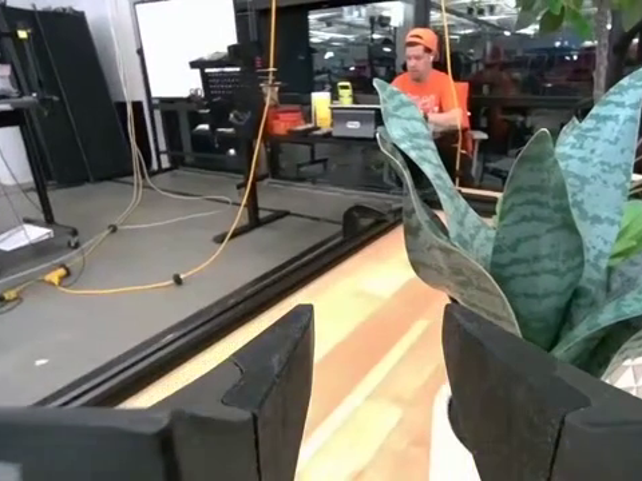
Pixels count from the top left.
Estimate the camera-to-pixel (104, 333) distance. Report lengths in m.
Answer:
2.13 m
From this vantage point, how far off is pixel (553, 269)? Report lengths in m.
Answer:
0.18 m
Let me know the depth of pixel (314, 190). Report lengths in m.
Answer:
4.41 m
